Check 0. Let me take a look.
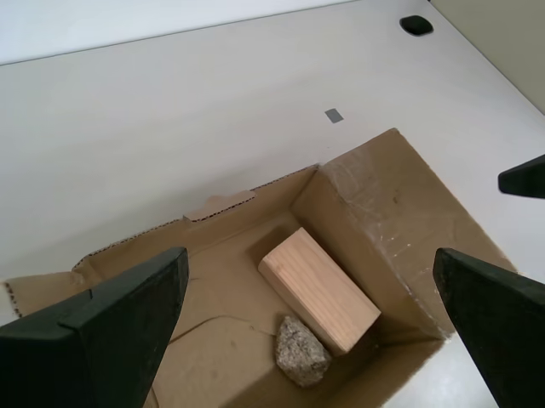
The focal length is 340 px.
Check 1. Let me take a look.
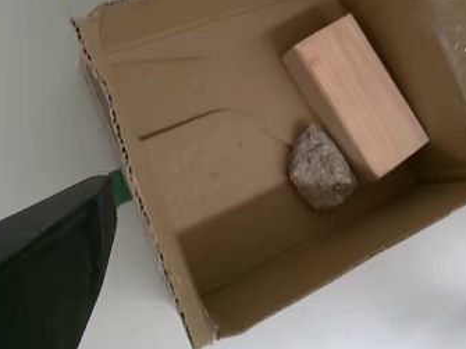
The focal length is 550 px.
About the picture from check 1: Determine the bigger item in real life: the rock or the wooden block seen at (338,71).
the wooden block
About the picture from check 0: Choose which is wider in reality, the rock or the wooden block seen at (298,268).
the wooden block
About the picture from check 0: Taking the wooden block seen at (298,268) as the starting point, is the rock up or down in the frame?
down
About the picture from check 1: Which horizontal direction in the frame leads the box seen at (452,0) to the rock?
left
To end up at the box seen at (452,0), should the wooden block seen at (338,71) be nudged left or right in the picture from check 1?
right
